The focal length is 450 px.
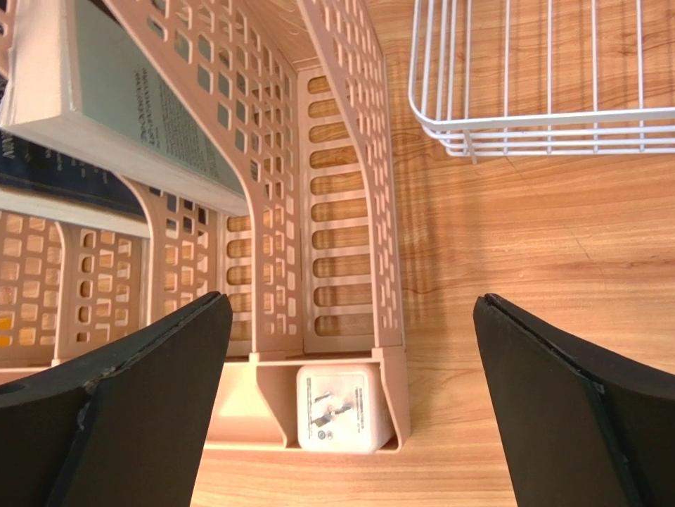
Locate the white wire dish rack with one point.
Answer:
(583, 116)

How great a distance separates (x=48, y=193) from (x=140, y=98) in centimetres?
8.7

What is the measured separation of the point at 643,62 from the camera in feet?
1.083

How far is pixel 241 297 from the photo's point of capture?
394mm

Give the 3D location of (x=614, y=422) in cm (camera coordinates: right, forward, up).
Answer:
(4.3, 6.8, -2.6)

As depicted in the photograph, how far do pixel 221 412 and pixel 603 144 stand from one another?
0.356 meters

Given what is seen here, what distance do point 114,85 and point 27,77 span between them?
4.0 cm

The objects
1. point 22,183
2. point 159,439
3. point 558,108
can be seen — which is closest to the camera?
point 159,439

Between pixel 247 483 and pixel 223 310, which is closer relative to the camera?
pixel 223 310

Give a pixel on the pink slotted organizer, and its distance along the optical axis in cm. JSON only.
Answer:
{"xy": [350, 84], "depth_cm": 25.8}

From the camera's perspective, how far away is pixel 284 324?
334 millimetres

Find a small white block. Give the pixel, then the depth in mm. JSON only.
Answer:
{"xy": [342, 407], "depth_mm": 292}

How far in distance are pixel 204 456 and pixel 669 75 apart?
469mm

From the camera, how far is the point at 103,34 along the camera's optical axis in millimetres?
252

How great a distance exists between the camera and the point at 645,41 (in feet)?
1.090

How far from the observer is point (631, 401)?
2.51 inches

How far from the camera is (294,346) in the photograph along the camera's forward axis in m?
0.346

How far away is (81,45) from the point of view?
23.5 centimetres

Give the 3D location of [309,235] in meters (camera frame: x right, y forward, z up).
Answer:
(-0.023, 0.380, 0.015)

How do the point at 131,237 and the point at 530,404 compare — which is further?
the point at 131,237
